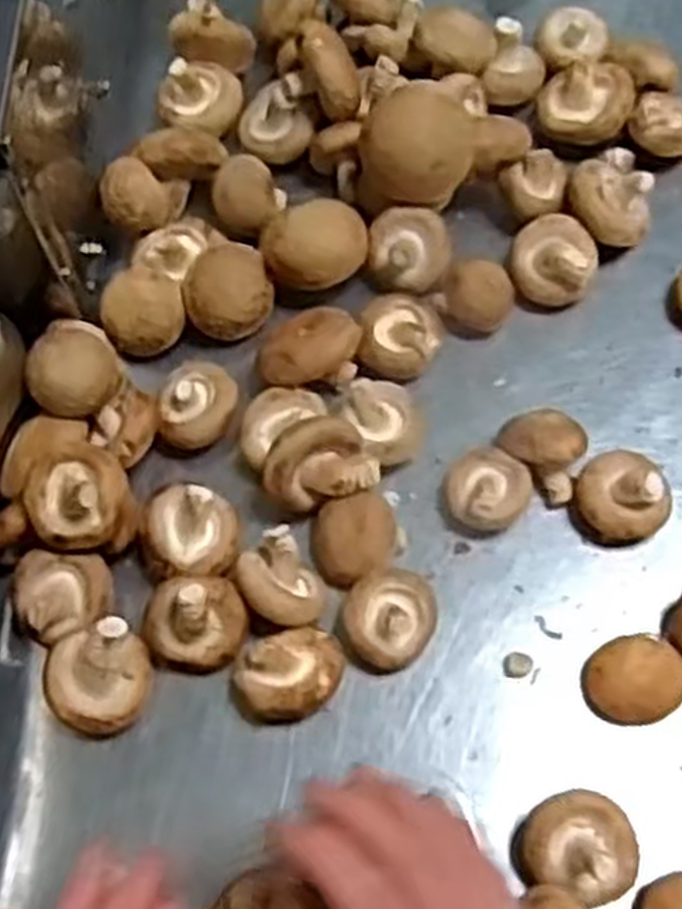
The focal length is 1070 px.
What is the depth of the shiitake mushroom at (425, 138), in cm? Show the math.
Endpoints: (417, 81), (417, 207)
Physical size ≈ 6.8 cm
Size in pixels = 207 − 81 = 126 px
Distance from the camera = focal length × physical size ÷ size in pixels = 1070 × 6.8 ÷ 126 = 57.7 cm
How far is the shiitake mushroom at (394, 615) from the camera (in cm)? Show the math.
Endpoints: (388, 568), (388, 674)
Physical size ≈ 4.9 cm
Size in pixels = 674 − 568 = 106 px
Distance from the camera = focal length × physical size ÷ size in pixels = 1070 × 4.9 ÷ 106 = 49.5 cm
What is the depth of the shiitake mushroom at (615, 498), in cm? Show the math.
Endpoints: (571, 498), (673, 498)
Physical size ≈ 4.9 cm
Size in pixels = 673 − 571 = 102 px
Distance from the camera = focal length × physical size ÷ size in pixels = 1070 × 4.9 ÷ 102 = 51.4 cm
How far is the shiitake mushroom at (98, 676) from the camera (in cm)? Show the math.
Endpoints: (104, 616), (104, 738)
Physical size ≈ 5.5 cm
Size in pixels = 738 − 616 = 122 px
Distance from the camera = focal length × physical size ÷ size in pixels = 1070 × 5.5 ÷ 122 = 48.2 cm
